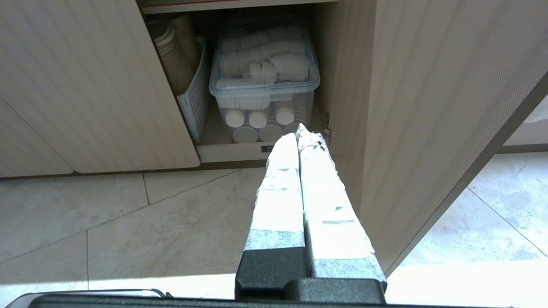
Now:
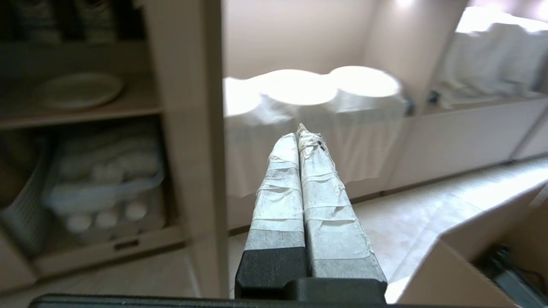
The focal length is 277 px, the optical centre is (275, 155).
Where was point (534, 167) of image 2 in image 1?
out of view
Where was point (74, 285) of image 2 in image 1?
[224, 176]
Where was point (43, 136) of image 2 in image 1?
[202, 35]
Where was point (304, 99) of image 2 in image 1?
out of view
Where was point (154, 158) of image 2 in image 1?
[306, 64]
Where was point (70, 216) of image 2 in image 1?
[228, 111]
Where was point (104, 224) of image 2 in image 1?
[255, 124]
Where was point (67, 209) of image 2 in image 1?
[226, 104]
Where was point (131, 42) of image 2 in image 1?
out of view
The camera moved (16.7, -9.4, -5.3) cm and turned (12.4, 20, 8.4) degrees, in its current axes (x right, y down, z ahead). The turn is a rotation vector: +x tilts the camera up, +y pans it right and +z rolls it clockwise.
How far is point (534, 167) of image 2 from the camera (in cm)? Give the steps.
Match in image 1: out of view, so can't triangulate
Depth by eye ≈ 150.8 cm
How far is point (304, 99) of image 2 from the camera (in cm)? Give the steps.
Match in image 1: out of view, so can't triangulate
Depth by eye ≈ 85.2 cm
